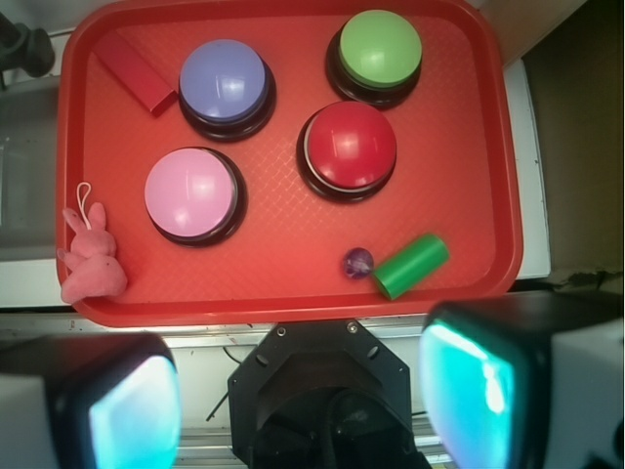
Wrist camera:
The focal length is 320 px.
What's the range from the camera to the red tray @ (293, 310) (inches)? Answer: ~11 inches.
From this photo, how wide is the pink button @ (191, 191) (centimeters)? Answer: ~7 centimeters.
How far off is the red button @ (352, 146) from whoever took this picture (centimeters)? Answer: ~25 centimeters.
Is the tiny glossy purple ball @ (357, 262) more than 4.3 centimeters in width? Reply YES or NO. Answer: NO.
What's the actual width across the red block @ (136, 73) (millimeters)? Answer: ~29 millimeters.
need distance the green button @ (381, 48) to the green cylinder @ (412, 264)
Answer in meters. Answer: ~0.18 meters.
